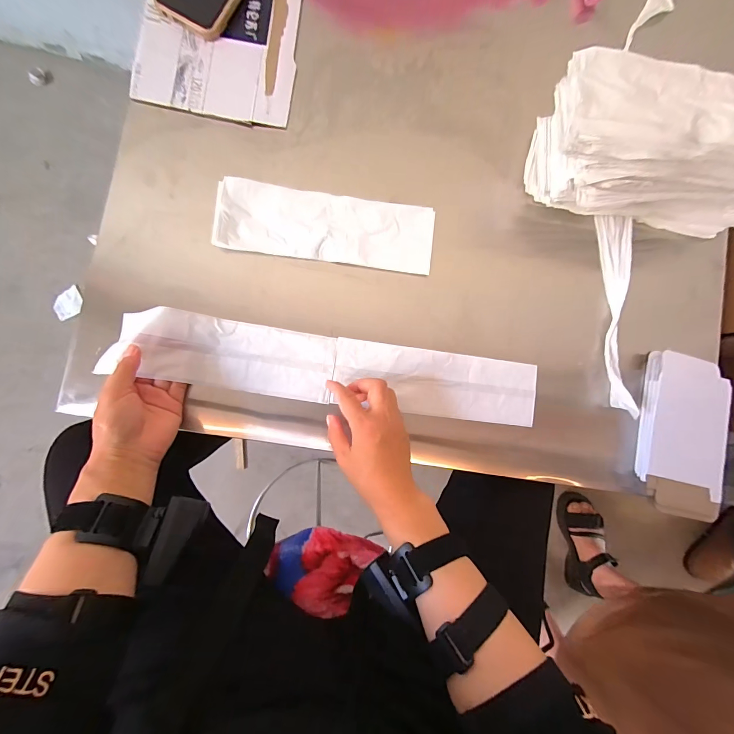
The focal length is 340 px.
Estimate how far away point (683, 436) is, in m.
0.41
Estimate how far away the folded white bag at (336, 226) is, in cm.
40.3
